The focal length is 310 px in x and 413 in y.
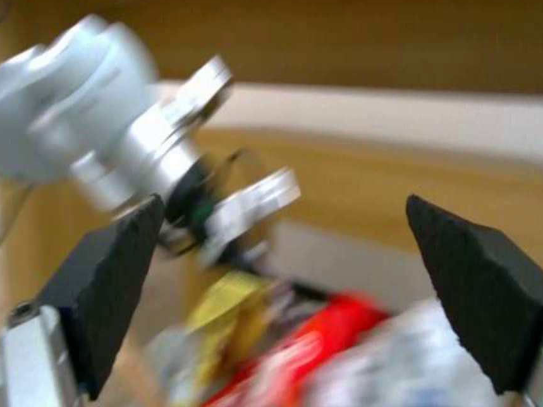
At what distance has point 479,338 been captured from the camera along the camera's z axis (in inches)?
3.51

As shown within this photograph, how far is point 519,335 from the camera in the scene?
0.07m

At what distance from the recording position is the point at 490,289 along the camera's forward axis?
0.08m

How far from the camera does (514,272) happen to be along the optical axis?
0.08 metres

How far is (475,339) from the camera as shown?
0.09 m

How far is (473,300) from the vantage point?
0.297 feet

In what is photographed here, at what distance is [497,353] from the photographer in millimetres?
83

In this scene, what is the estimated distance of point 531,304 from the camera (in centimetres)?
7.3
